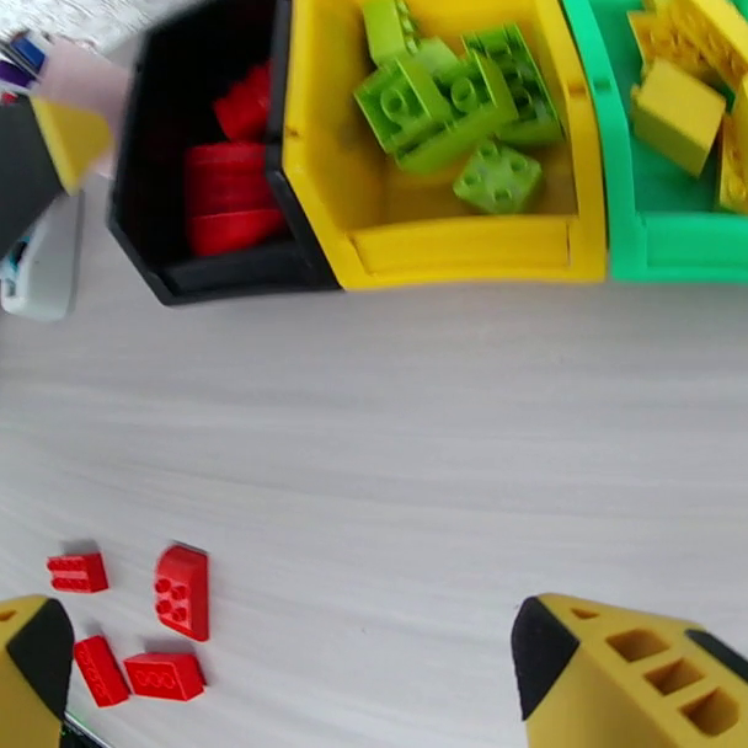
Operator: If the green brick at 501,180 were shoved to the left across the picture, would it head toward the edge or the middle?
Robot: the middle
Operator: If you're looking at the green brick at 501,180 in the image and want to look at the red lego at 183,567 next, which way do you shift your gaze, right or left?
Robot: left
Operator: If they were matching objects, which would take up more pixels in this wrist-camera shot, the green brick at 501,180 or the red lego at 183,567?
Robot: the green brick
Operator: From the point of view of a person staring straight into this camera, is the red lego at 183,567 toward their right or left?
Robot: right
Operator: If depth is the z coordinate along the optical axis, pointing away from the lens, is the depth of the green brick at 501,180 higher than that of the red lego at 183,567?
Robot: no
